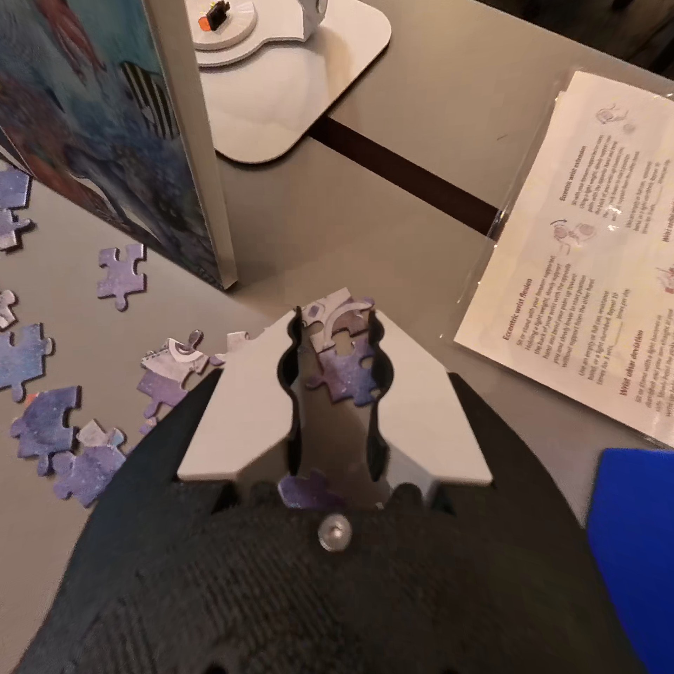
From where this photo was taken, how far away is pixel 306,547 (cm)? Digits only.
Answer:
4.8
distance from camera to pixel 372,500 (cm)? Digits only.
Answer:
13.3
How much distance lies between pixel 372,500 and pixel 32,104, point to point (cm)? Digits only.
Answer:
23.5
